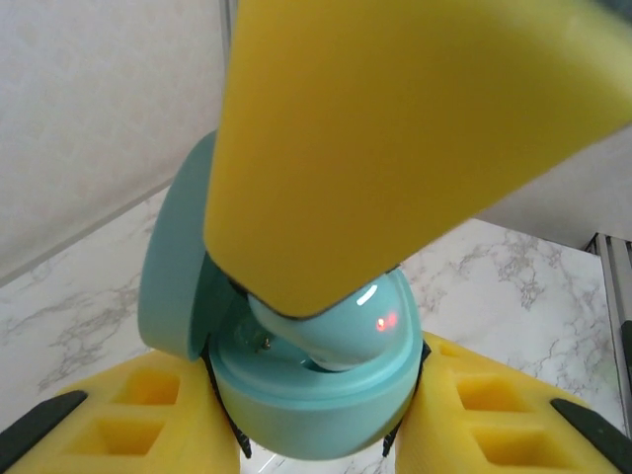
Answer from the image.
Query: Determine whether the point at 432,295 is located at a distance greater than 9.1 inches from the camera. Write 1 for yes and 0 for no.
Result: 1
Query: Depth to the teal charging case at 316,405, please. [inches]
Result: 2.2 inches
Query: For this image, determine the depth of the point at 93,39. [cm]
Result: 52.1 centimeters
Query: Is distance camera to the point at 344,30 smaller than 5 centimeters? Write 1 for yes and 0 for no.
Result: 1
